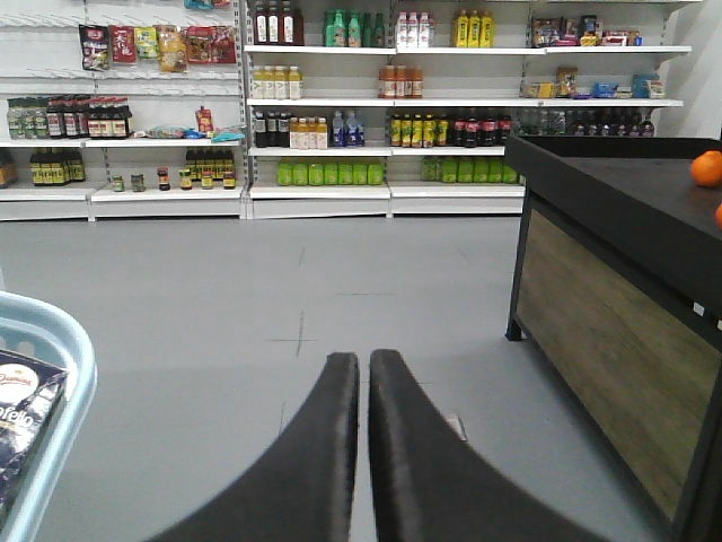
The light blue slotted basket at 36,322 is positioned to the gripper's left.
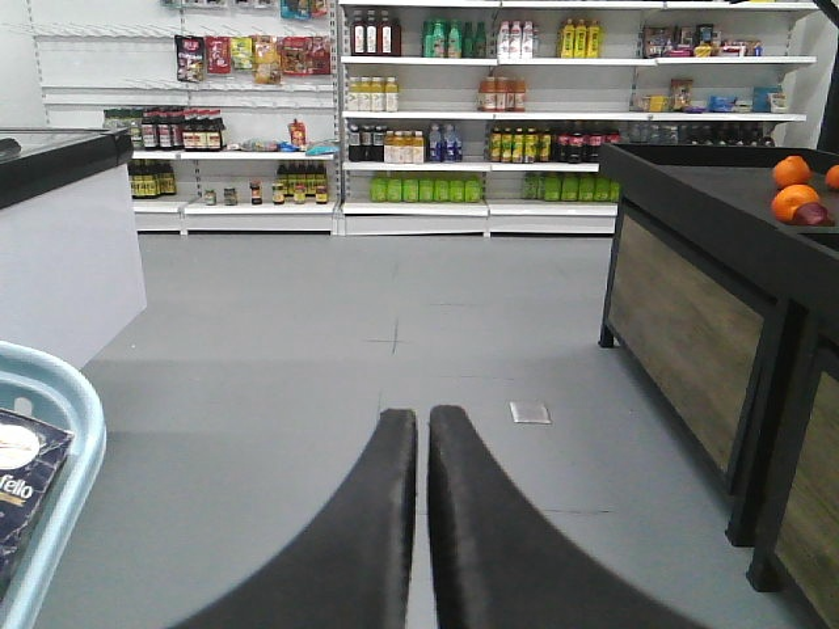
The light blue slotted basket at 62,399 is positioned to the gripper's left.
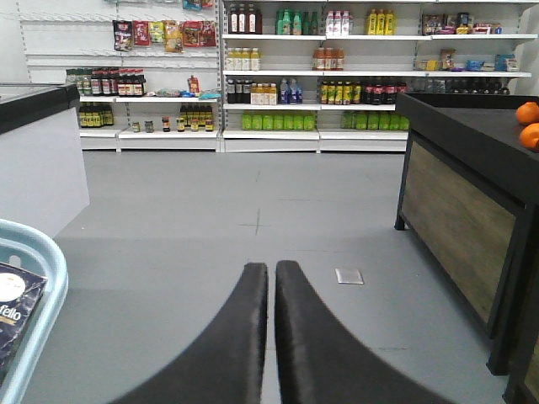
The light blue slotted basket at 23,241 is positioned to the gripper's left.
